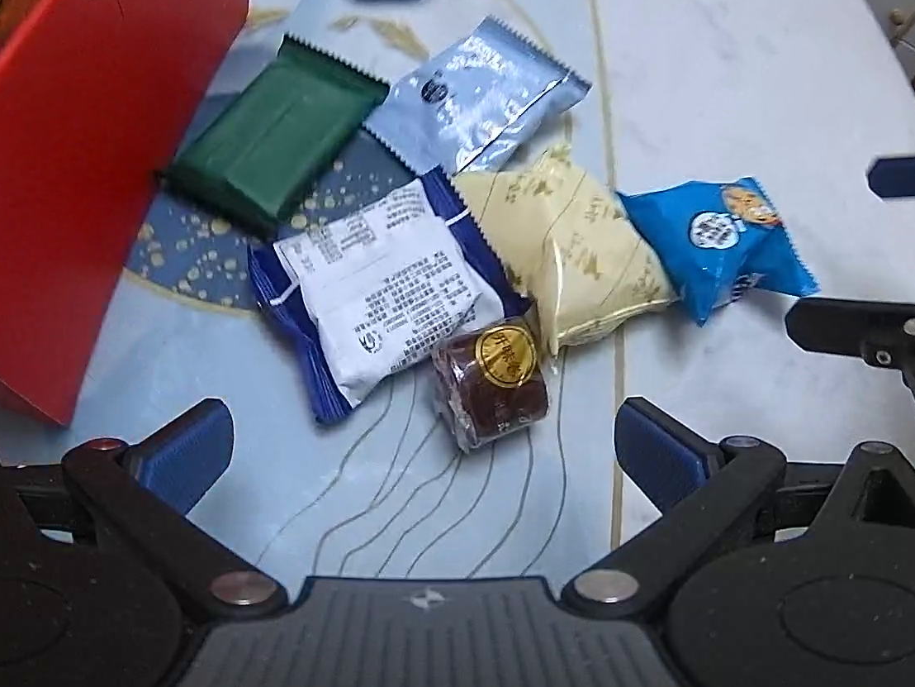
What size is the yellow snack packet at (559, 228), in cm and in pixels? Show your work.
Physical size ≈ 6.5 cm
Opposite edges: (526, 169), (616, 327)
Size in pixels = sqrt((616 - 526)^2 + (327 - 169)^2) = 182 px
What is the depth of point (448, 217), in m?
0.221
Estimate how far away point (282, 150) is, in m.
0.224
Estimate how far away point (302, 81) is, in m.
0.242
